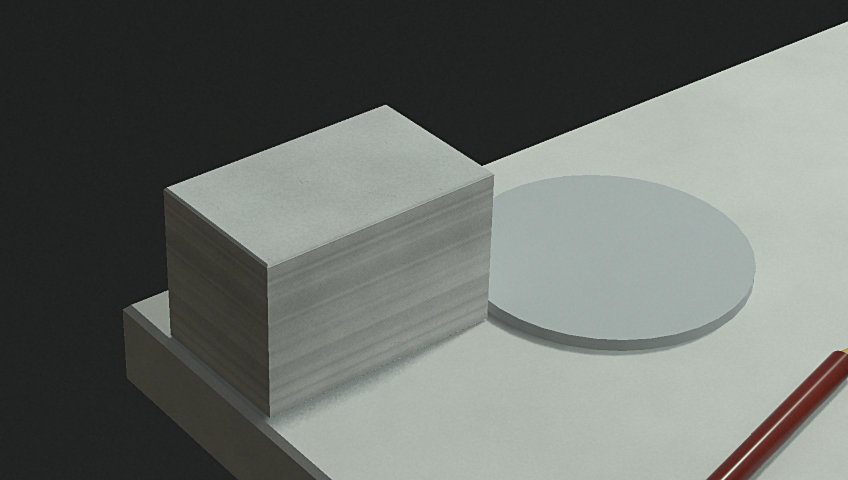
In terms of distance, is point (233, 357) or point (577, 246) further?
point (577, 246)

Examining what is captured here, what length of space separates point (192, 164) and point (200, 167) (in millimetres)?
11

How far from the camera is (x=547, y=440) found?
0.610 metres

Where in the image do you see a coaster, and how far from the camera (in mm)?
(615, 263), 678 mm

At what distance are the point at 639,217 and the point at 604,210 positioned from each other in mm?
12

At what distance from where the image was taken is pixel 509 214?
70.1cm

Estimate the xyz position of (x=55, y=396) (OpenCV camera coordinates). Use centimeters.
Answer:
(-33.8, 14.4, 199.7)

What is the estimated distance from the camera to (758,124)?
2.497 ft

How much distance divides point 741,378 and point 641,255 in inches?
2.49

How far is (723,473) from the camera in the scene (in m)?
0.586

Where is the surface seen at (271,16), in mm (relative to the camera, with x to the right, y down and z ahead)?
(-185, -271, 2635)

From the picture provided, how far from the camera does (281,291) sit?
59.4 cm

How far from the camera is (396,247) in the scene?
616 millimetres

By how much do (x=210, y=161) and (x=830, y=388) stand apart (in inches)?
69.49

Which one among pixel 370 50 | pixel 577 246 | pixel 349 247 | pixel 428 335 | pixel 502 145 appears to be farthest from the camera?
pixel 370 50

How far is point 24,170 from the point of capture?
7.628ft

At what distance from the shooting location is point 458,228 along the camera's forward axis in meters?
0.630
